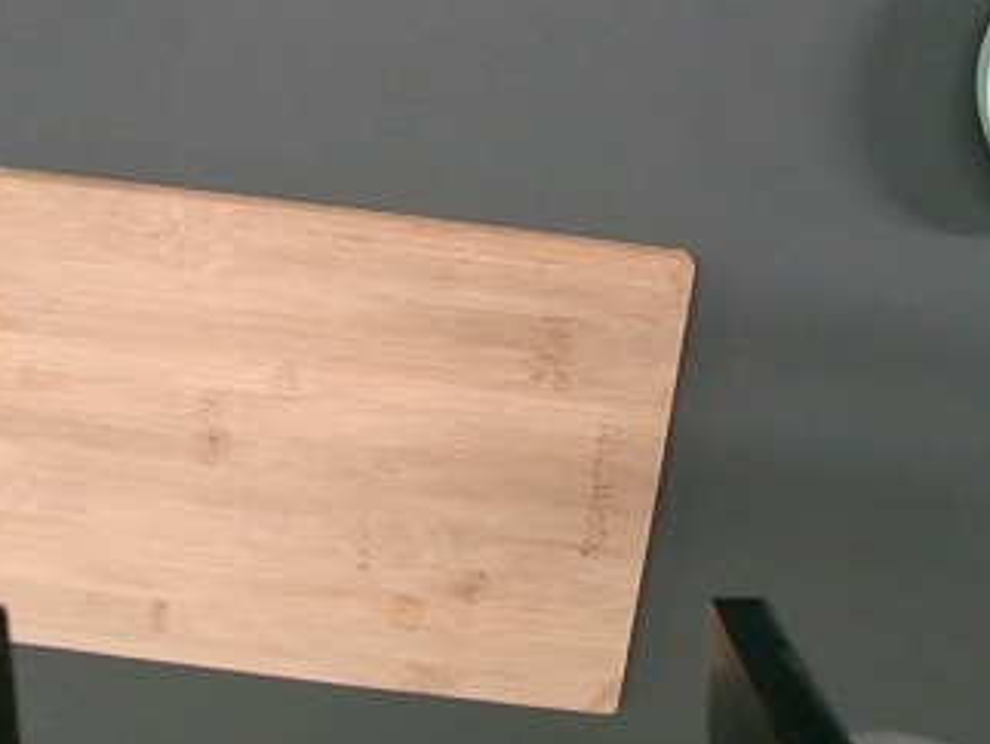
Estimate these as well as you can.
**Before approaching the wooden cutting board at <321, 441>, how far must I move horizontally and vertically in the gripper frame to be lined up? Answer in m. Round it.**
left 0.05 m, down 0.07 m

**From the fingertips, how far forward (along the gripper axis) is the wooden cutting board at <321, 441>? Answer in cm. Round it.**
40 cm

